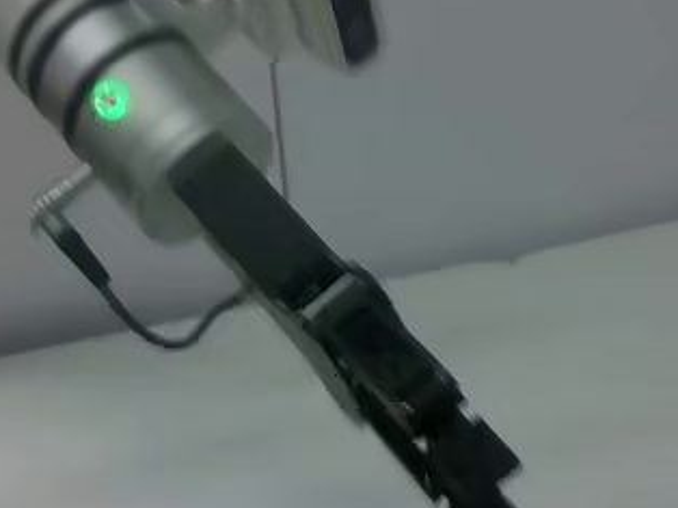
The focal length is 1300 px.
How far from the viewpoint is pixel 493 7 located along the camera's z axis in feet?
3.105

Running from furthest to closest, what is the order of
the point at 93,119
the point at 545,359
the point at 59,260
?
the point at 59,260
the point at 545,359
the point at 93,119

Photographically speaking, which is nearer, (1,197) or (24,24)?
(24,24)

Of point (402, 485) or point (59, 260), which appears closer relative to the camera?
point (402, 485)

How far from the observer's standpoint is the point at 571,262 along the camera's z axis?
3.127 ft

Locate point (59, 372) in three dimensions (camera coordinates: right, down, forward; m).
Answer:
(-0.175, 0.075, 0.815)

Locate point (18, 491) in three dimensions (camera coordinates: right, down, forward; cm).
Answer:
(-15.9, 11.8, 64.5)

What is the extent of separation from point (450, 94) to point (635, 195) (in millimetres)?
185

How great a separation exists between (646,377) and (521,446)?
11.2cm

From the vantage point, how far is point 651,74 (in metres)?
1.009

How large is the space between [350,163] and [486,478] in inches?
20.29

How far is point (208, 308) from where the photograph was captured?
3.000ft

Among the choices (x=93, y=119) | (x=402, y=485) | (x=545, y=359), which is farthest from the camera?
(x=545, y=359)

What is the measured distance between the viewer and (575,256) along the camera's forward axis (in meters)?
0.964

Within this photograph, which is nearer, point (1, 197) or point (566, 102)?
point (1, 197)

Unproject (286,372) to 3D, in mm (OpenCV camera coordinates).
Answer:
(-32, 71, 777)

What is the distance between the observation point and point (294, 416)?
2.322 feet

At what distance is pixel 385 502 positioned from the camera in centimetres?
59.4

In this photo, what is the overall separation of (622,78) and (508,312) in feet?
0.818

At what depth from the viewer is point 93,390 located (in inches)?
30.65

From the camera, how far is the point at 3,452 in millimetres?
697

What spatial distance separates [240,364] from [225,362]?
0.039 ft
